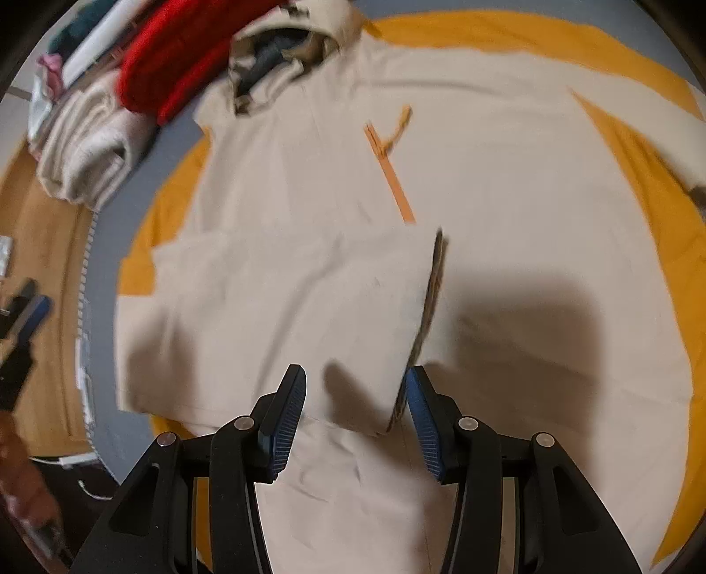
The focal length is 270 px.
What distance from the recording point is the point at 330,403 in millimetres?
152

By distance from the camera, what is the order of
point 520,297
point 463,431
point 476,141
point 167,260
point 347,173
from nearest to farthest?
point 463,431 → point 520,297 → point 476,141 → point 347,173 → point 167,260

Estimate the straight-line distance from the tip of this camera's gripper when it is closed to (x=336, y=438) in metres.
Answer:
0.049

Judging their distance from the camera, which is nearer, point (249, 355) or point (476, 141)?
point (476, 141)

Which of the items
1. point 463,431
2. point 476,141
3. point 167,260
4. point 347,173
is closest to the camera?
point 463,431

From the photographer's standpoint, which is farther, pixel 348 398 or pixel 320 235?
pixel 320 235

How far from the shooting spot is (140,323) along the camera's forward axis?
245 mm

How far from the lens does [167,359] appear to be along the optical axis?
218 millimetres

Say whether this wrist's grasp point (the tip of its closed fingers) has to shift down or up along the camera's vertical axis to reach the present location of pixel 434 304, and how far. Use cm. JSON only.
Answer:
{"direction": "up", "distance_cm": 3.4}

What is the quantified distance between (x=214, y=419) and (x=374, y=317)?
6.22 inches

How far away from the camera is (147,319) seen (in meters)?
0.241

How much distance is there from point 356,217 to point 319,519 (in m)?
0.200

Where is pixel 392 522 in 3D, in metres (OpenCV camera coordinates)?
(0.022, 0.127, 0.117)

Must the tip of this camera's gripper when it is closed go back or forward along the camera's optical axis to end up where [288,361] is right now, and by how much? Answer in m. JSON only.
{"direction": "forward", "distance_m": 0.040}

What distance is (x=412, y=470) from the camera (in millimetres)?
124

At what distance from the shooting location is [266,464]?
0.064m

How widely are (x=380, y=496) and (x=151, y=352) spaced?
25.8 centimetres

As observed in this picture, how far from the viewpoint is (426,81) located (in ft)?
0.536

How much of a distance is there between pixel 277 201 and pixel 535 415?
8.62 inches

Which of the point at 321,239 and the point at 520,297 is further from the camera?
the point at 321,239

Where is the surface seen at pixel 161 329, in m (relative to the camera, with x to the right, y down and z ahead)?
(-0.198, 0.030, 0.229)

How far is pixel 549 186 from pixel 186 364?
0.307 metres

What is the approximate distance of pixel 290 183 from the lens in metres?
0.192

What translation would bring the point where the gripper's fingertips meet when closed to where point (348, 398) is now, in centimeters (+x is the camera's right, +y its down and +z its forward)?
(-0.4, 1.9, 1.9)

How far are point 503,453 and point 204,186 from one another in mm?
306

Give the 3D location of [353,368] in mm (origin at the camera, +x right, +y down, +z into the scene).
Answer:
(0, 39, 150)

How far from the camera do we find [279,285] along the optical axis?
0.182 metres
